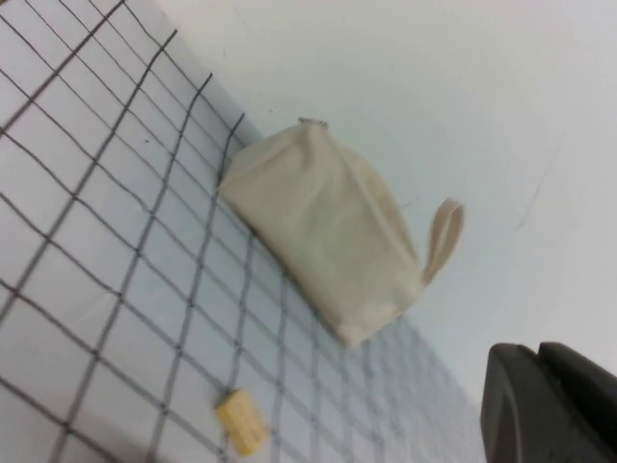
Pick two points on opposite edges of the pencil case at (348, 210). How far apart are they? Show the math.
Actual size ≈ 19.1 cm
Edges: (282, 130), (420, 295)
Size in pixels = √((420 − 282)² + (295 − 130)²) = 215 px
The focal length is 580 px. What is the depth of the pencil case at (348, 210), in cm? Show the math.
Depth = focal length × actual size ÷ size in pixels = 580 × 19.1 ÷ 215 = 51.5 cm
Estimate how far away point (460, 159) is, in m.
0.637
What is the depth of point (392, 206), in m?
0.543
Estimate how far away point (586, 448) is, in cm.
7.5
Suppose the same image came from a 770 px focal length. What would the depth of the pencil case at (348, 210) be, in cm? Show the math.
Depth = focal length × actual size ÷ size in pixels = 770 × 19.1 ÷ 215 = 68.4 cm
